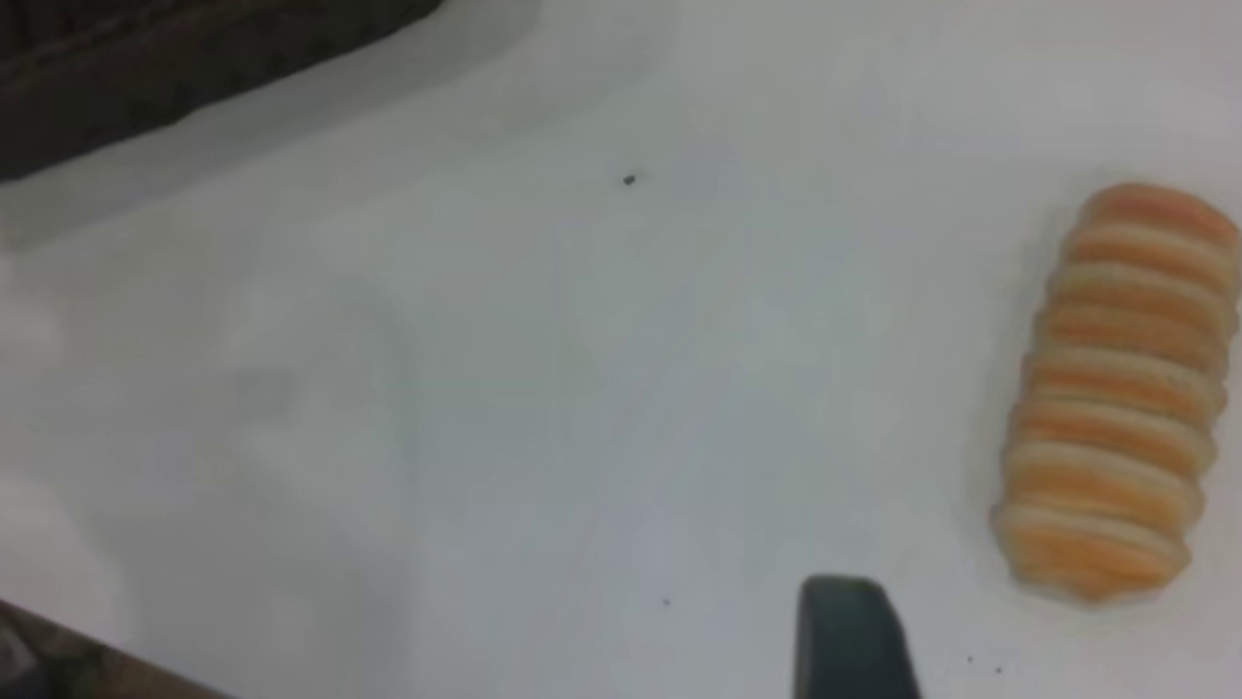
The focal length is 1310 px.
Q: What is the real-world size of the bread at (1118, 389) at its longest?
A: 14.6 centimeters
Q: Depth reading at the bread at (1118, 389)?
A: 43.5 centimeters
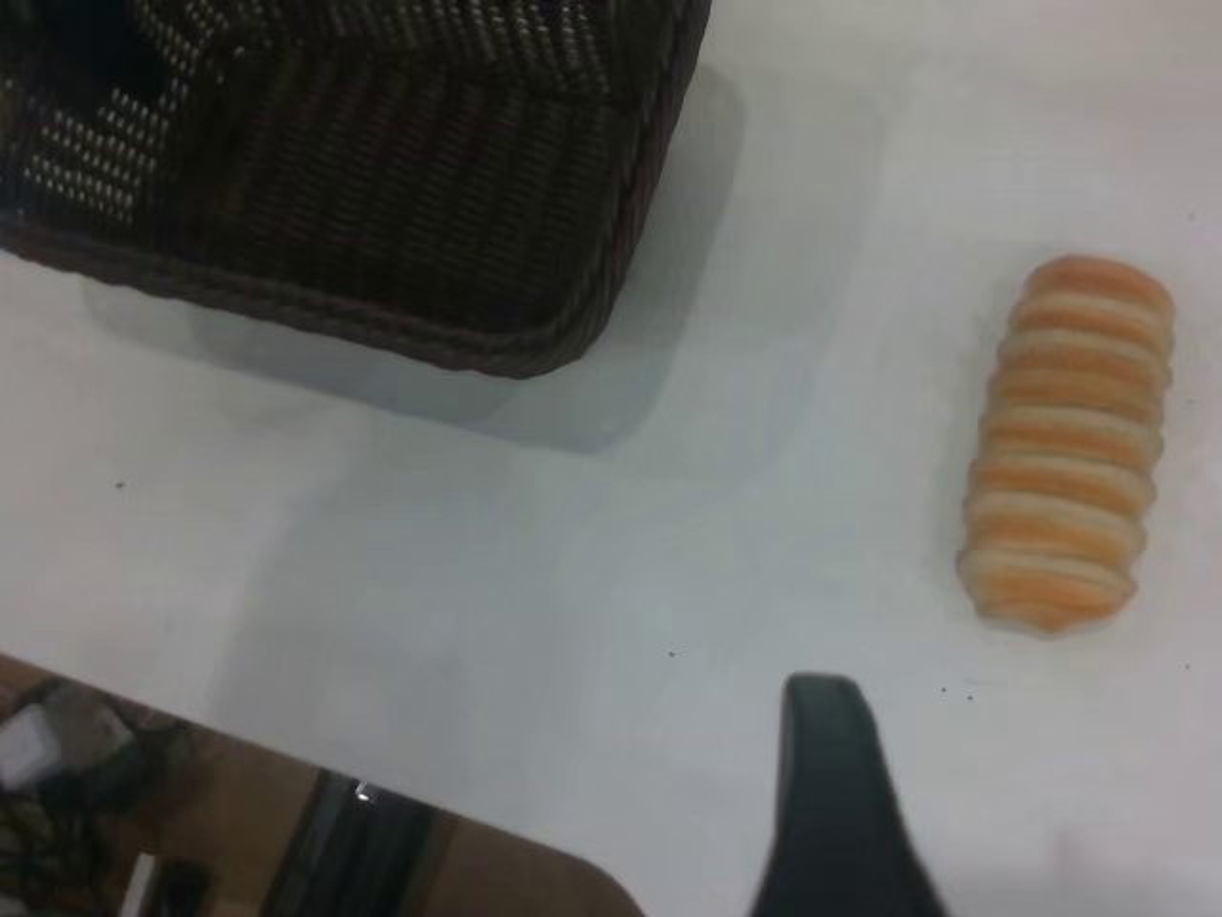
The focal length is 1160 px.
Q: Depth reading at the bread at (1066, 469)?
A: 42.6 centimeters
